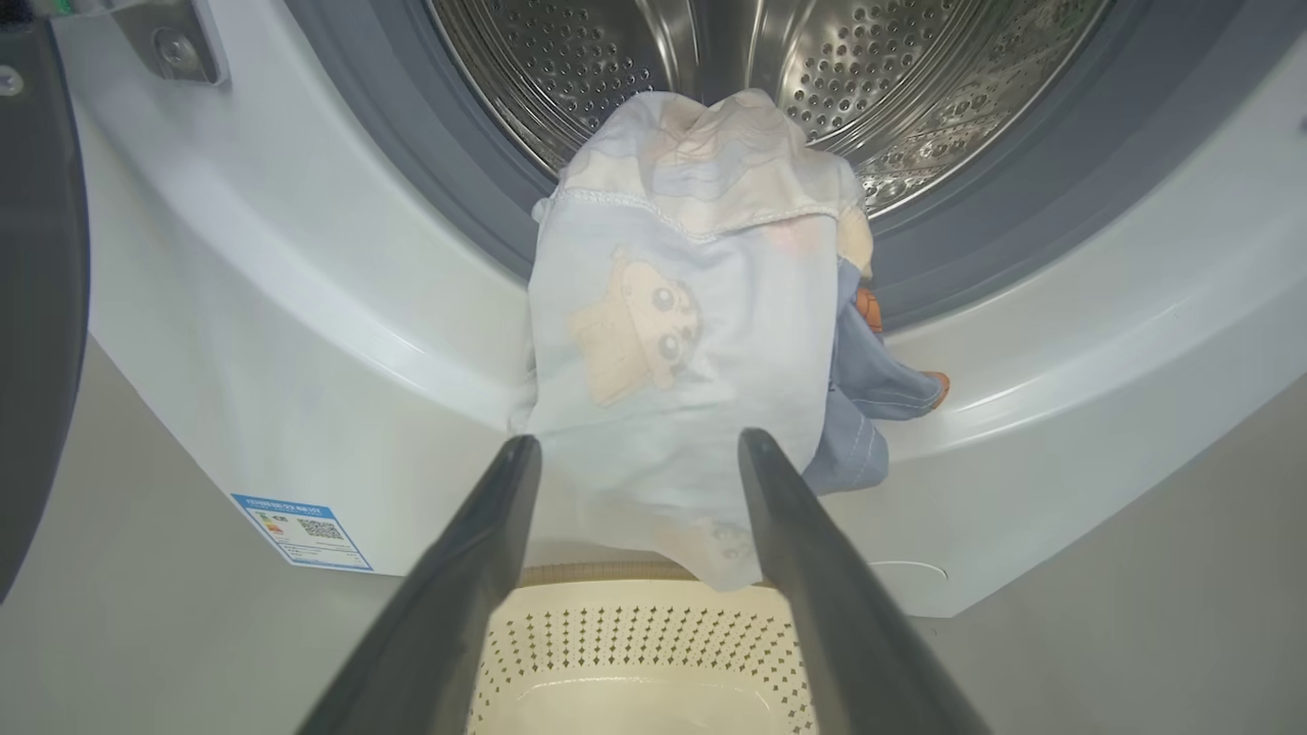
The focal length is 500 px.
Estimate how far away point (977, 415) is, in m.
0.244
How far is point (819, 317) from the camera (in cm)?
17.4
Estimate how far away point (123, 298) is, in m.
0.201
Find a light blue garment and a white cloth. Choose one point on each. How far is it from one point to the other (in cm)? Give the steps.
Light blue garment: at (878, 391), depth ≈ 20.2 cm
White cloth: at (700, 217), depth ≈ 18.4 cm
Gap in the image plane ≈ 9.9 cm
Depth gap = 20.2 − 18.4 = 1.8 cm
Straight-line distance = √(gap in the image plane² + depth gap²) = √(9.9² + 1.8²) = 10.1 cm
